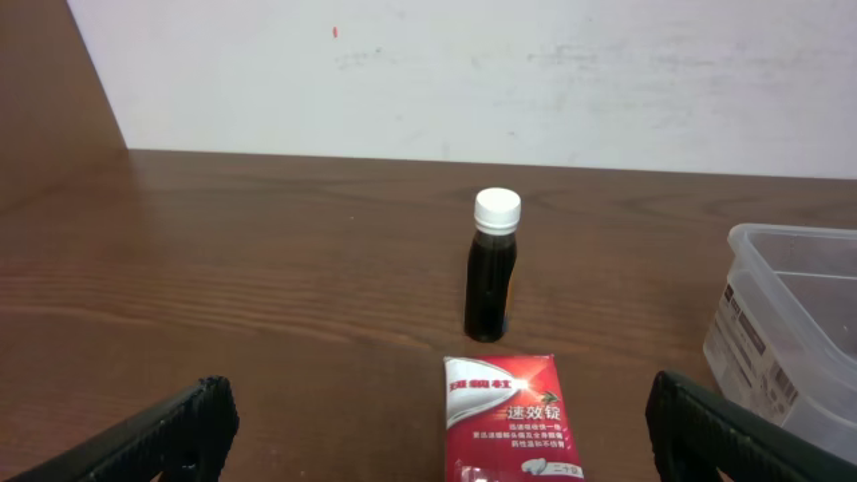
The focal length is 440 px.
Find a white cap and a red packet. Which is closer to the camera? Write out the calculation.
White cap: at (498, 201), depth ≈ 28.0 cm
Red packet: at (510, 439), depth ≈ 22.4 cm
Depths: 22.4 < 28.0
Answer: red packet
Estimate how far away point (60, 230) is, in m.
0.475
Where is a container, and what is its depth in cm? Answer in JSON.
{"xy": [781, 340], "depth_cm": 22.9}
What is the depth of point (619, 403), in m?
0.285
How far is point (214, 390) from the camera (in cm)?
8.8
